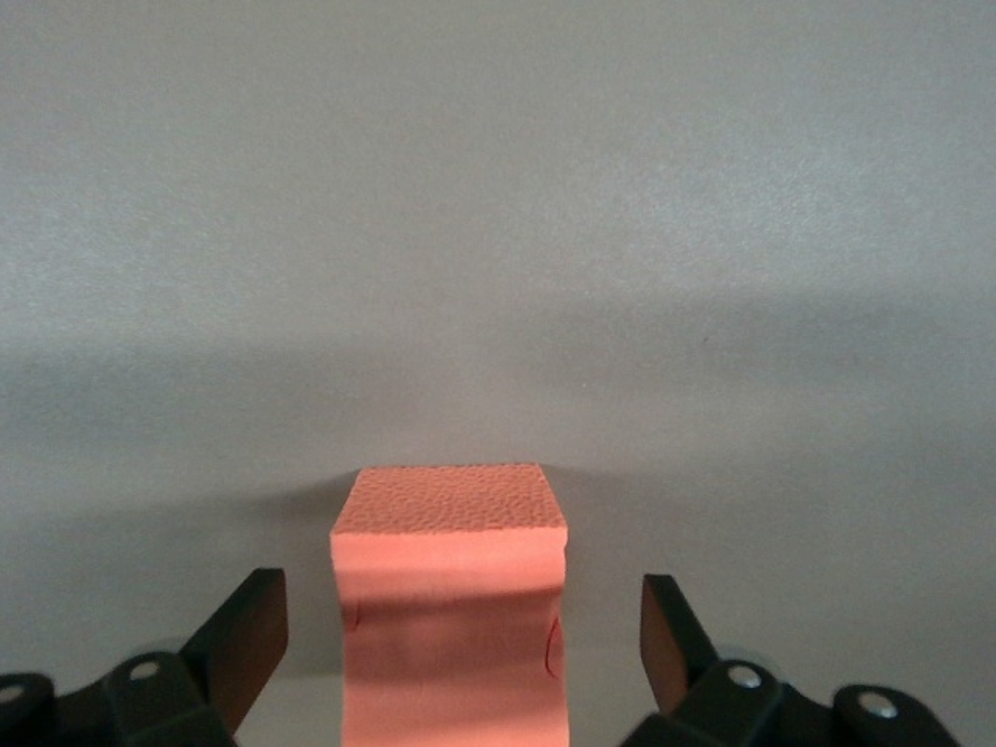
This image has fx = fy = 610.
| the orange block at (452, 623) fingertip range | 2.1 cm. |
